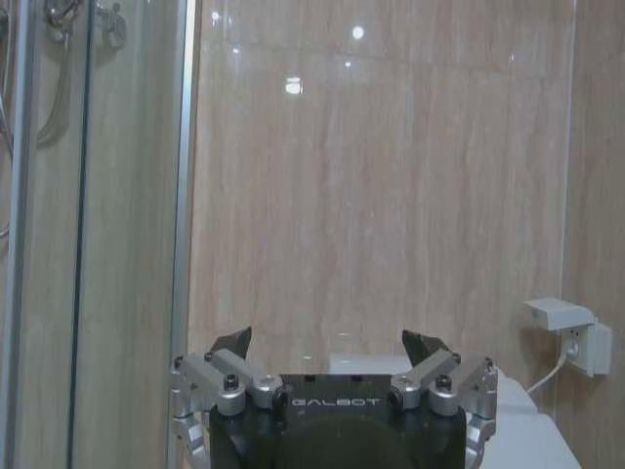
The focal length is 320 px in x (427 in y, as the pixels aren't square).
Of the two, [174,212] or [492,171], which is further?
[492,171]

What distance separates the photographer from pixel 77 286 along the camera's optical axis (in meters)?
0.44

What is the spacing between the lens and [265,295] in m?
0.83

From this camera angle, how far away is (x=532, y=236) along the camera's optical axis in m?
0.90

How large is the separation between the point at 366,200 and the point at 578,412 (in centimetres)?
70.2

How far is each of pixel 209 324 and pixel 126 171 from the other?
0.35 meters

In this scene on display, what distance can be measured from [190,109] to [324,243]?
43.0 cm

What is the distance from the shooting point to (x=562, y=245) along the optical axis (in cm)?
90.2

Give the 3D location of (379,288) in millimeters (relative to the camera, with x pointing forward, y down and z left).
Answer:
(862, 100, -177)

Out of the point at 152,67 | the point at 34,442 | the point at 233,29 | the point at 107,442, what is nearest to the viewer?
the point at 34,442

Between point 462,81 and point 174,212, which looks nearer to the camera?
point 174,212

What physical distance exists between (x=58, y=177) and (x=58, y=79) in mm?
103

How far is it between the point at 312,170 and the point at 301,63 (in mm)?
223

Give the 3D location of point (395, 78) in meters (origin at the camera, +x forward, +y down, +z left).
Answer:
(0.882, -0.334, -0.225)

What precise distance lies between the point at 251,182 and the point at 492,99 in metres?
0.70

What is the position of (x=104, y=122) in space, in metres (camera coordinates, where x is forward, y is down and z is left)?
(0.501, -0.137, 0.328)

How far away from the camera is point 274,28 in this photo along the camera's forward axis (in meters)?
0.86

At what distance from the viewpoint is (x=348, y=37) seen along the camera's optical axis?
873 mm

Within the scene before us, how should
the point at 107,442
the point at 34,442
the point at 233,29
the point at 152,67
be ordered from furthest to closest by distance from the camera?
the point at 233,29, the point at 152,67, the point at 107,442, the point at 34,442

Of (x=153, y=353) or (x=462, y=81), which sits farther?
(x=462, y=81)

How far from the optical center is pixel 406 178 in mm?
880

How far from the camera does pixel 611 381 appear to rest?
76.1 centimetres

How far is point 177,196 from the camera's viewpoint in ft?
2.57
